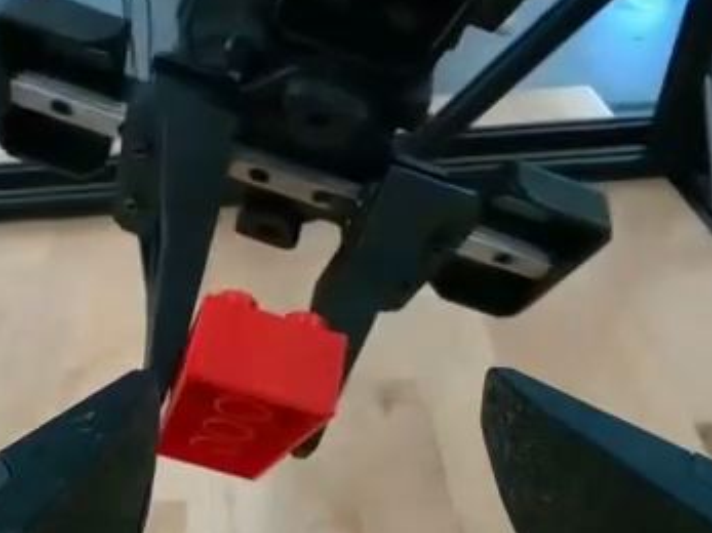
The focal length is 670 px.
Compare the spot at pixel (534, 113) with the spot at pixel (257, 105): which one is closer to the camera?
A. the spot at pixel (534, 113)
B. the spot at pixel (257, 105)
B.
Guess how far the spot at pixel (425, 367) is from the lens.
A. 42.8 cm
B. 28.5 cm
A.
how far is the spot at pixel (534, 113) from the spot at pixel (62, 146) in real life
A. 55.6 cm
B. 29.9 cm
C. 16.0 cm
A.
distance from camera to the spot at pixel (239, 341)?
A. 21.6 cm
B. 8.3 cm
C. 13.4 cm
C.
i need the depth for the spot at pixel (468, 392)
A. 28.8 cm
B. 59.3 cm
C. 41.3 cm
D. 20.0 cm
C.
